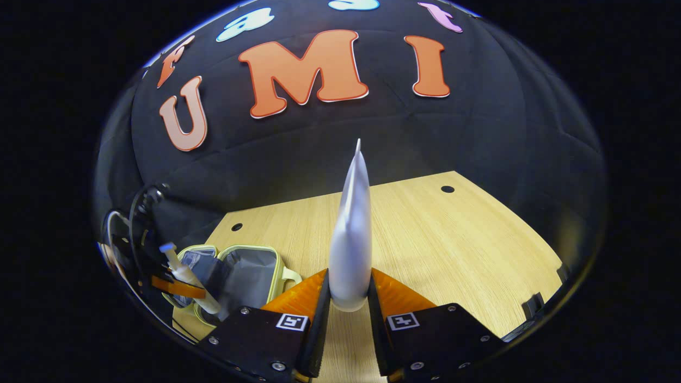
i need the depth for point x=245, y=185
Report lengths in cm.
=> 62.1
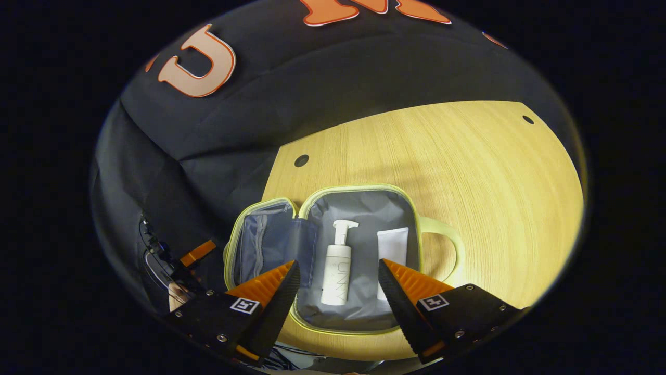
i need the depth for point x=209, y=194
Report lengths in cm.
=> 60.0
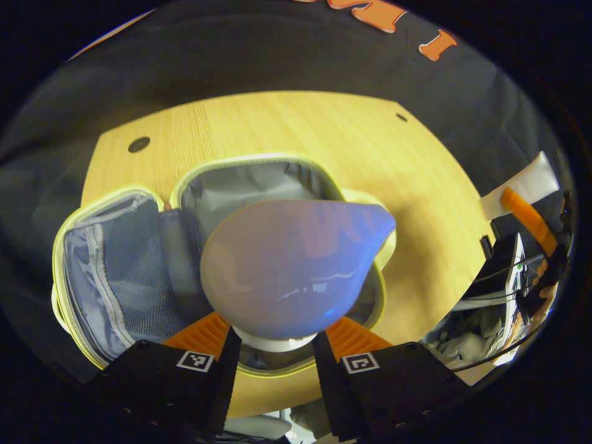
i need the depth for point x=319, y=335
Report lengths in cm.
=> 9.4
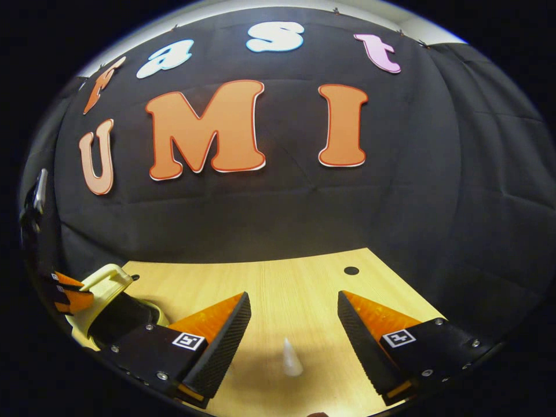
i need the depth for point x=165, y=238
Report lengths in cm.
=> 58.4
